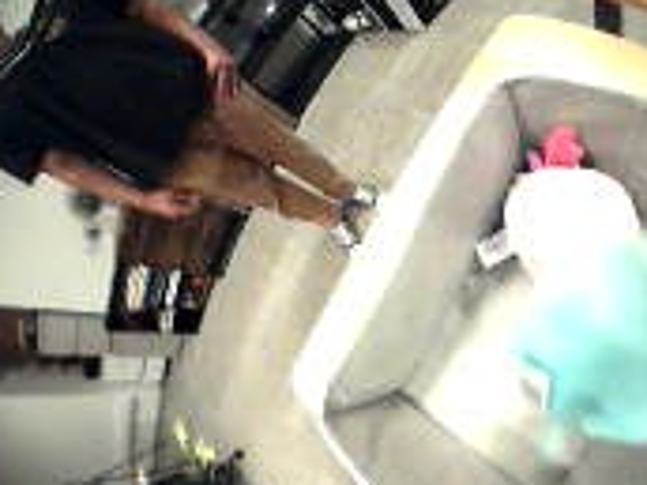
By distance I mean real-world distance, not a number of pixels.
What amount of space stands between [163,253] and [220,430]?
55.16 inches

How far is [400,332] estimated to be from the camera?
24.4 cm

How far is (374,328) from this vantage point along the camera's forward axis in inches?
8.50

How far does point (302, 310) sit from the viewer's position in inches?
60.90

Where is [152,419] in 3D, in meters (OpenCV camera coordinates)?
(-2.030, 1.811, 2.558)

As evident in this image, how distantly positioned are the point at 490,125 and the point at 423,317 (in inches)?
7.34

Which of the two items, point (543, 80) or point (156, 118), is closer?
point (543, 80)

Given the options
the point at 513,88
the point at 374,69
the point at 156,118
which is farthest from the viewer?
the point at 374,69

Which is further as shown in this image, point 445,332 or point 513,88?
point 445,332

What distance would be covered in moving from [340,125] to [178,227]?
1.219m

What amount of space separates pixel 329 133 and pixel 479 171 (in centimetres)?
173.2

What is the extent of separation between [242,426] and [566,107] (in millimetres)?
2207

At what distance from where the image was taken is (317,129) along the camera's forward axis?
192.1cm

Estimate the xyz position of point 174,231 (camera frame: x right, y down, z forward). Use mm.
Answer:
(-994, -109, 1852)

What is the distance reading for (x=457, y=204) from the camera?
21.9 centimetres

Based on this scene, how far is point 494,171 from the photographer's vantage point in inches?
9.19

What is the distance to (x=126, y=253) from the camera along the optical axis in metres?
1.653

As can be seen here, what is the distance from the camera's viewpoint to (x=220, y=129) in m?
0.842

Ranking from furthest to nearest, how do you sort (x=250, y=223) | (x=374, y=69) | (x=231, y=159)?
(x=250, y=223), (x=374, y=69), (x=231, y=159)

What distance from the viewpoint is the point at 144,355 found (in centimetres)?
229.5

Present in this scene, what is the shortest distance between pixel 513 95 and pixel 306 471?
1.757 m

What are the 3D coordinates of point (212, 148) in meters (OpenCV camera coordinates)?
(-0.344, -0.297, 0.870)

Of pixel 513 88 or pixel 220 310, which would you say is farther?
pixel 220 310
